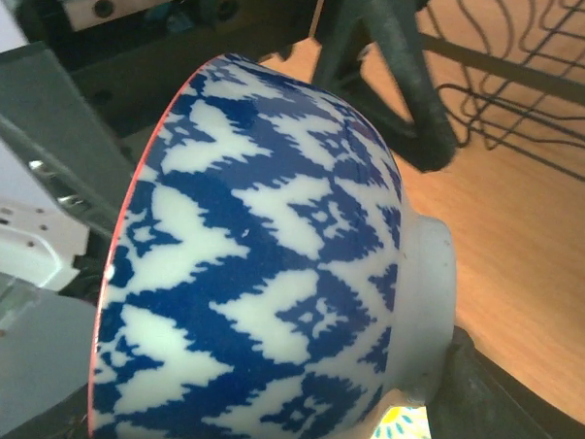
Roughly how far is the spot at (498, 226) from the held bowl @ (350, 366) in the actual scene?
1. 16cm
2. 60cm
3. 8cm
4. 31cm

4

Tell me if the held bowl @ (350, 366) is farther away than the spot at (4, 299).
1. Yes
2. No

2

What's the distance from my viewpoint to the spot at (397, 422)?
1. 28cm
2. 16cm

1

Determine whether the spot at (413, 17) is located at a distance greater than 6.5cm from the camera.
1. Yes
2. No

1

how much farther is the spot at (441, 375) compared to the spot at (537, 408)

2cm

Checking: how far is the spot at (129, 173) from my camera right now?
1. 56cm
2. 17cm
3. 9cm
4. 30cm

3

What is the distance between the spot at (441, 375) and the spot at (129, 173), measured point to point?
1. 8cm
2. 18cm

1

How much distance separates the camera from the spot at (498, 226)?
1. 94cm
2. 18cm
3. 32cm
4. 55cm

3

